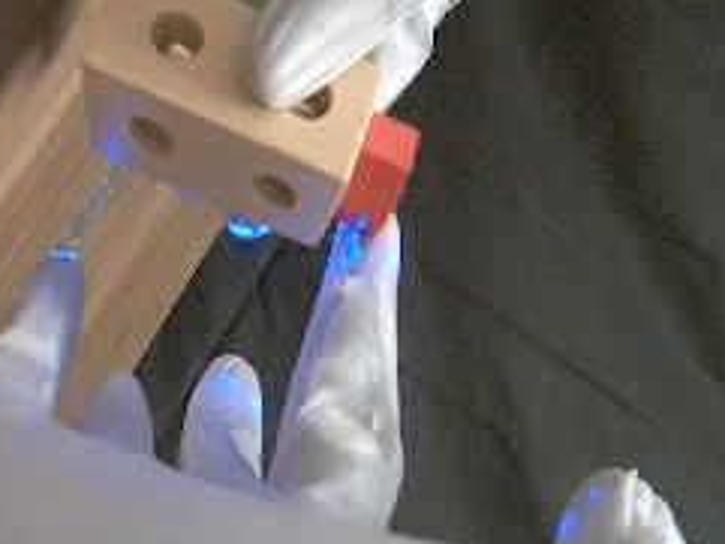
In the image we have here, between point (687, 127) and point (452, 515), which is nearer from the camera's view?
point (452, 515)

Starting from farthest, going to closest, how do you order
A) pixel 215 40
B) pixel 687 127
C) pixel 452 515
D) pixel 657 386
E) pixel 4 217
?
1. pixel 687 127
2. pixel 657 386
3. pixel 452 515
4. pixel 4 217
5. pixel 215 40

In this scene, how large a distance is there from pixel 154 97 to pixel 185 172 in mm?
18

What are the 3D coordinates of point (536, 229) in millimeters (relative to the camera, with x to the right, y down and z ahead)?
(168, -33, 716)

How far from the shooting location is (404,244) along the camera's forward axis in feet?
2.22

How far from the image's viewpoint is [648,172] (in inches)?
30.33

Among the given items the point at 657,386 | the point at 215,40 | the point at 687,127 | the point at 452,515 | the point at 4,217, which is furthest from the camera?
the point at 687,127

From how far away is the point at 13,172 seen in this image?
27.2 cm

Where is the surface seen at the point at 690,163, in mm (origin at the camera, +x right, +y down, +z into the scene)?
(337, -98, 787)

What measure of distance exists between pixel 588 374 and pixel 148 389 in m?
0.42

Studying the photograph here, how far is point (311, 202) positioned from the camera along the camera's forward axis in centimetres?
13.4

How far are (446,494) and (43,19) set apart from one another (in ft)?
1.59

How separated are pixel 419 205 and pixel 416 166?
40 millimetres

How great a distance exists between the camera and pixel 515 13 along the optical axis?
2.640ft

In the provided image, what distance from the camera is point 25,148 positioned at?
0.895 feet

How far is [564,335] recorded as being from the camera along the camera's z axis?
683mm

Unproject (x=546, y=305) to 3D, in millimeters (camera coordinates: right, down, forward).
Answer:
(173, 35, 689)

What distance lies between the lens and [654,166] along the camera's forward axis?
775 mm

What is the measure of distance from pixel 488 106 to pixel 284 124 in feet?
2.15

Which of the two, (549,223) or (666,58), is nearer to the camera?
(549,223)

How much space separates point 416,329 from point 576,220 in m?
0.20

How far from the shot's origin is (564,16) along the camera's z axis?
32.19 inches

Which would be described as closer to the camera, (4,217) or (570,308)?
(4,217)
